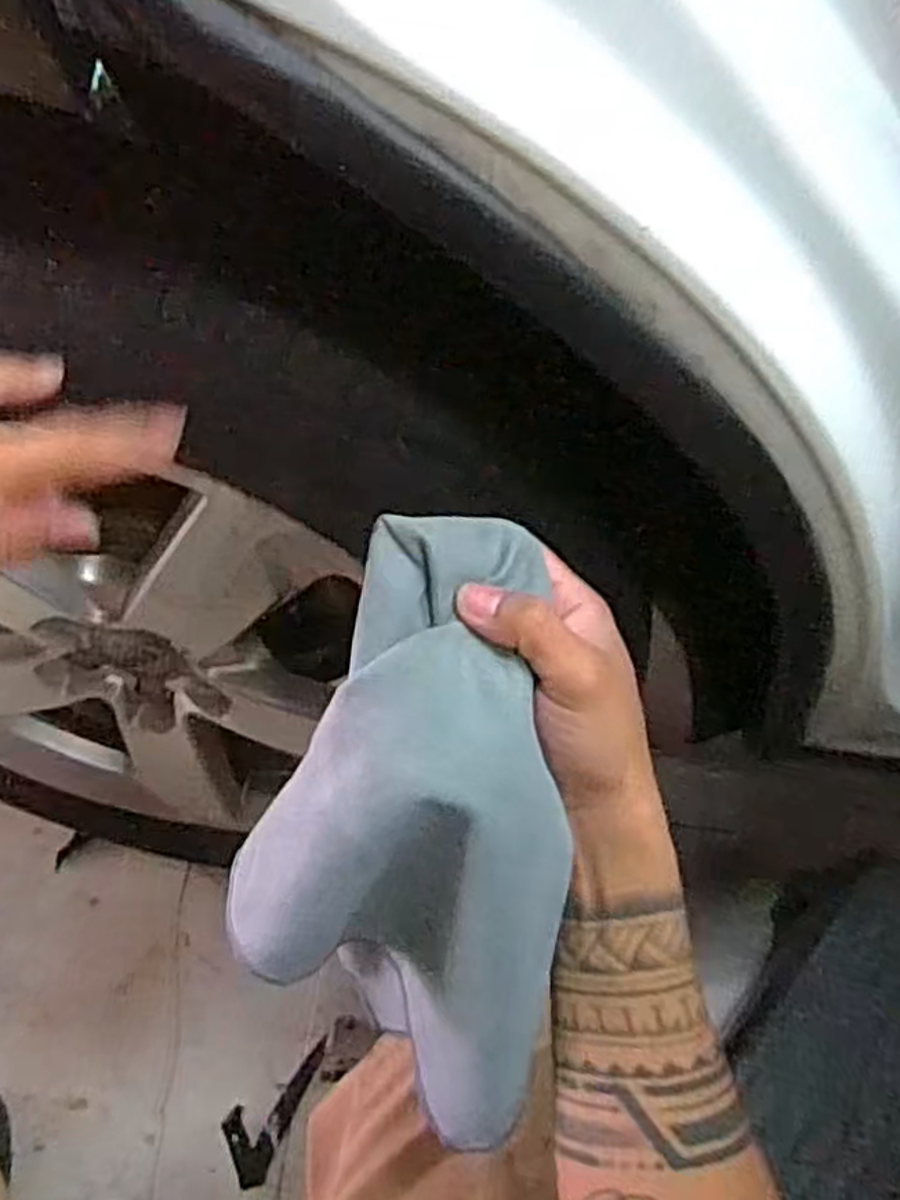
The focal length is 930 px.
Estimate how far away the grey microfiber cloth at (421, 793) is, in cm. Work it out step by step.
Endpoints: (536, 537), (432, 1128)
Real size ≈ 25.0 cm
Apparent size = √((536 - 432)² + (1128 - 537)²) = 600 px
Distance from the camera = focal length · real size / apparent size = 930 · 25.0 / 600 = 38.8 cm
